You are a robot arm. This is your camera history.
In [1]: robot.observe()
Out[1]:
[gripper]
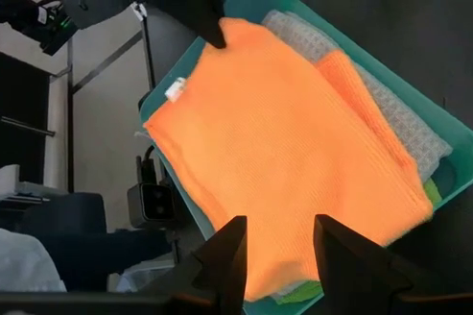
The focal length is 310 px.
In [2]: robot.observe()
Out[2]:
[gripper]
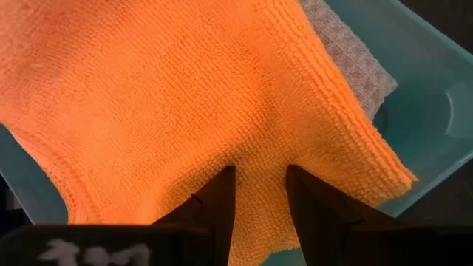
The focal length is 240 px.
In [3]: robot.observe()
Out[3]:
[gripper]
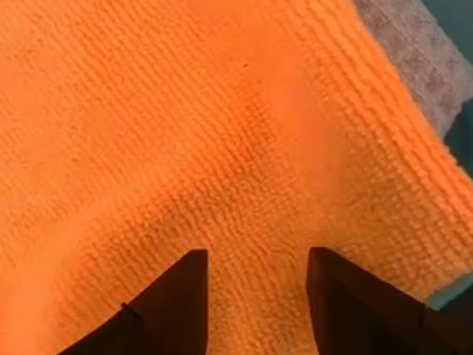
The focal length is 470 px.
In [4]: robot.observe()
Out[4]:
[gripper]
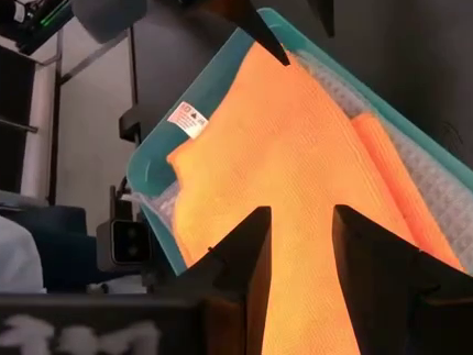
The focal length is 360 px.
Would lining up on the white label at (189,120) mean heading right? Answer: No.
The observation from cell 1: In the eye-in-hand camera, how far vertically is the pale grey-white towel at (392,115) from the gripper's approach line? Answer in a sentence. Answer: It's 0.8 inches up.
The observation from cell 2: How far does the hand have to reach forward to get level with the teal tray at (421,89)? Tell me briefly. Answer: 1.5 inches in the pointing direction.
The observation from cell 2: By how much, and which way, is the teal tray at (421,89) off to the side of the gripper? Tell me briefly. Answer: 3.6 inches to the right, approximately.
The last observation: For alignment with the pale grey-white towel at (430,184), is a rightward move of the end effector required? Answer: Yes.
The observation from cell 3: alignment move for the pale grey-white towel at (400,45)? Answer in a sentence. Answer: Jog 1.5 inches to the right and 1.9 inches up.
